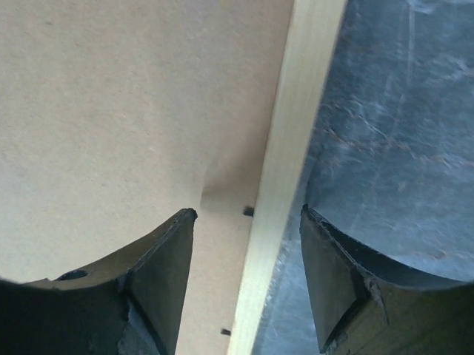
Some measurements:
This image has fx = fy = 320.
Distance from the fingertips to the wooden strip at (317, 15): 8.7 cm.
